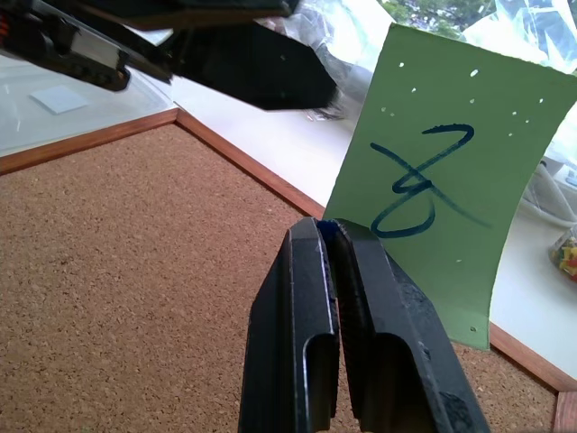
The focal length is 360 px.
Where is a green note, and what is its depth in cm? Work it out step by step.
Pixel: (460, 121)
Opposite edges: (349, 149), (515, 208)
Size in pixels = √((515 − 349)² + (208 − 149)²) = 176 px
Physical size ≈ 5.2 cm
Depth = focal length × physical size ÷ size in pixels = 360 × 5.2 ÷ 176 = 10.6 cm
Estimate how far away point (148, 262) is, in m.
0.21
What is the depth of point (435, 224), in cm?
10.9
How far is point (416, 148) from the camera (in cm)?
10.7
